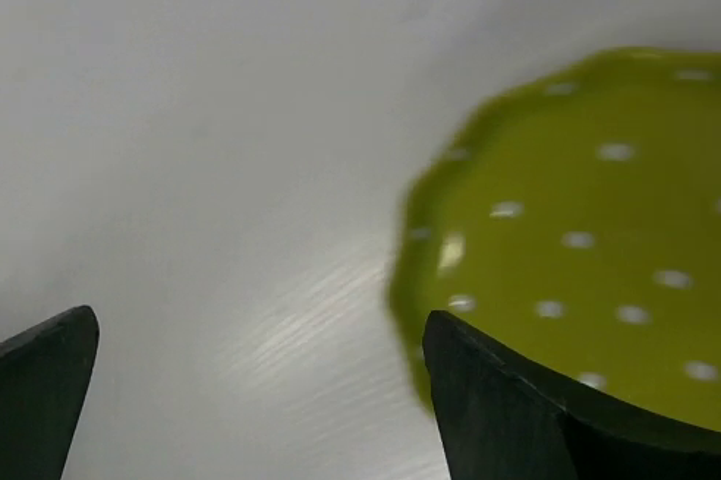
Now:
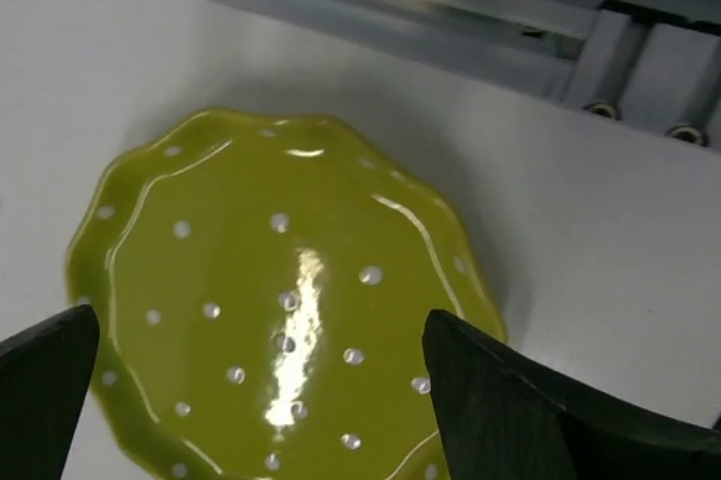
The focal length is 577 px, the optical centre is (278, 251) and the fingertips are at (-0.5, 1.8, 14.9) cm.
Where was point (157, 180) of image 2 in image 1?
[639, 91]
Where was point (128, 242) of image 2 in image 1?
[541, 127]
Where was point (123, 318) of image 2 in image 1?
[476, 193]
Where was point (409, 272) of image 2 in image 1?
out of view
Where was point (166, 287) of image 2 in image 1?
[548, 192]
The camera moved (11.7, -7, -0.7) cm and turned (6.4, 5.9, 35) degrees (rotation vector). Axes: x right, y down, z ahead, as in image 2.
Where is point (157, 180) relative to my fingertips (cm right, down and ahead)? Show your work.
Match in image 1: (639, 91)
Lens distortion: small
Corrected for the turn = (639, 91) rotated by (-6.4, -5.9, -35) degrees = (429, 16)
Shift in x = 429 - 157 = 272 px
Pixels from centre = 429 - 278 = 151 px
Depth = (focal length * move right - pixels from centre * move ahead) / shift = (577 * 11.7 - 151 * (-0.7)) / 272 = (6750.9 - (-105.7)) / 272 = 6856.6 / 272 = 25.2 cm
Right of the camera = (x - centre x) * depth / focal length = (157 - 278) * 25.2 / 577 = -5.3 cm
Down from the camera = (y - centre y) * depth / focal length = (180 - 251) * 25.2 / 577 = -3.1 cm
From the fingertips = (right, down, depth) - fingertips = (-5.3, -3.1, 25.2) - (-0.5, 1.8, 14.9) = (-4.8, -4.9, 10.3) cm
If I closed now, would that point be between the fingertips? no
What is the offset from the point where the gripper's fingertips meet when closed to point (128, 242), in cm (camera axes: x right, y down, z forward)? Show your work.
Match in image 1: (541, 127)
Lens distortion: small
Corrected for the turn = (541, 127) rotated by (-6.4, -5.9, -35) degrees = (378, 89)
Shift in x = 378 - 128 = 250 px
Pixels from centre = 378 - 278 = 100 px
Depth = (focal length * move right - pixels from centre * move ahead) / shift = (577 * 11.7 - 100 * (-0.7)) / 250 = (6750.9 - (-70)) / 250 = 6820.9 / 250 = 27.3 cm
Right of the camera = (x - centre x) * depth / focal length = (128 - 278) * 27.3 / 577 = -7.1 cm
Down from the camera = (y - centre y) * depth / focal length = (242 - 251) * 27.3 / 577 = -0.4 cm
From the fingertips = (right, down, depth) - fingertips = (-7.1, -0.4, 27.3) - (-0.5, 1.8, 14.9) = (-6.6, -2.2, 12.4) cm
If I closed now, would that point be between the fingertips? no
